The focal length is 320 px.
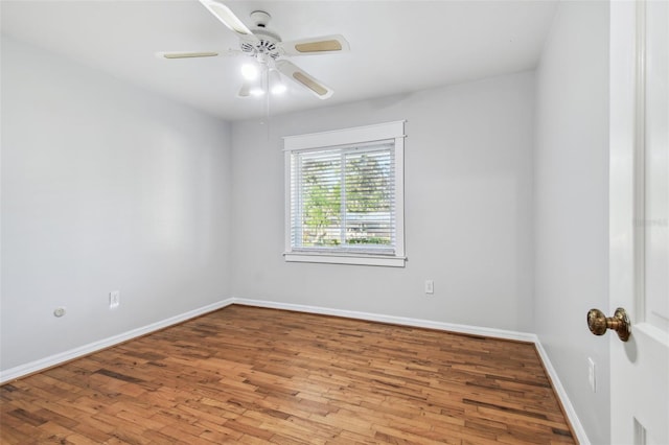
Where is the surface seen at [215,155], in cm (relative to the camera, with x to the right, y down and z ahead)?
(-152, -86, 415)

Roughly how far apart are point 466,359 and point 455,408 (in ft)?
2.46

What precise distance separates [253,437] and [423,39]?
276 cm

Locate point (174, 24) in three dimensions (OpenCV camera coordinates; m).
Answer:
(-1.07, -1.32, 2.17)

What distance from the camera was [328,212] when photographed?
3.86 m

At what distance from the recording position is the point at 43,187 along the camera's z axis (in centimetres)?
248

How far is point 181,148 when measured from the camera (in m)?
3.66

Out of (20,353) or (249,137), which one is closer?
(20,353)

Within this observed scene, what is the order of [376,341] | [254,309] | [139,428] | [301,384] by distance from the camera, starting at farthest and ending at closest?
1. [254,309]
2. [376,341]
3. [301,384]
4. [139,428]

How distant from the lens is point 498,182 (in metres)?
3.01

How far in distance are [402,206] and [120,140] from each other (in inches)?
110

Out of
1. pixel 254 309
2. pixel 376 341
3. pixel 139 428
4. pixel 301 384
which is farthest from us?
pixel 254 309

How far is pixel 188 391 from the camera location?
213 centimetres

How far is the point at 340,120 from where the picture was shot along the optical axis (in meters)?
3.73

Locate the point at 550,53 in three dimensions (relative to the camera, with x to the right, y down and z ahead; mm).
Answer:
(1492, -1167, 2246)

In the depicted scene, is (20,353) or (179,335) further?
(179,335)

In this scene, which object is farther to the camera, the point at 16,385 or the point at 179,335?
the point at 179,335

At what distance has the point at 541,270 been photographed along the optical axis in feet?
8.45

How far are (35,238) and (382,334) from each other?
2961 millimetres

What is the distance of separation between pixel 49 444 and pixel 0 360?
3.54ft

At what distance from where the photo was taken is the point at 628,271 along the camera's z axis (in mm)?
613

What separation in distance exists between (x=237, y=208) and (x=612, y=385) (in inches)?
163

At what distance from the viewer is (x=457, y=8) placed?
2043mm
